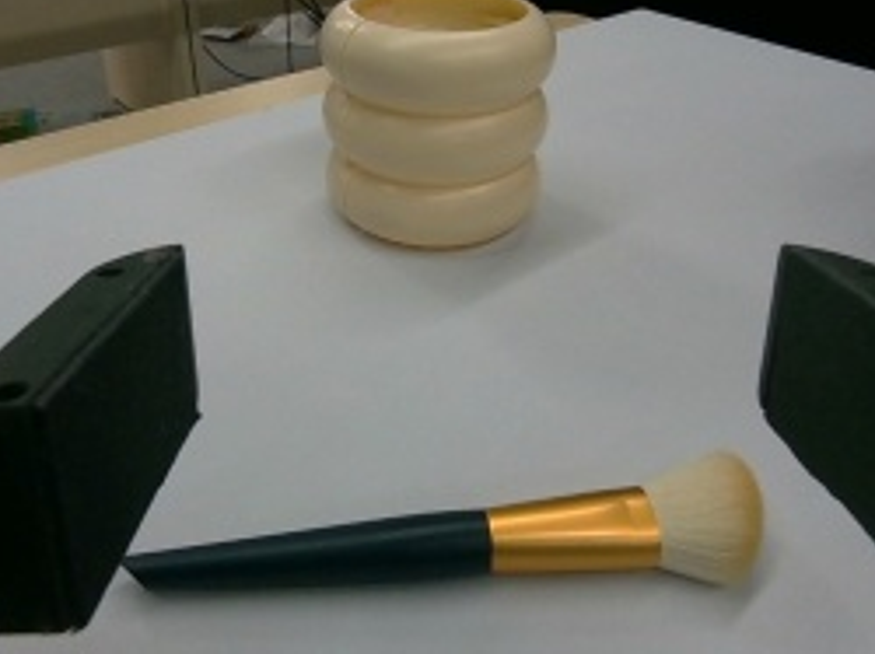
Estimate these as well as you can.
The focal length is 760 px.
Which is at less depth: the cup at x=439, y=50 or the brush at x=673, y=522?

the brush

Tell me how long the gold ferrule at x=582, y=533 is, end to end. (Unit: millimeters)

approximately 45 mm

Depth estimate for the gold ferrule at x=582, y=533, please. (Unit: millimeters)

approximately 199 mm

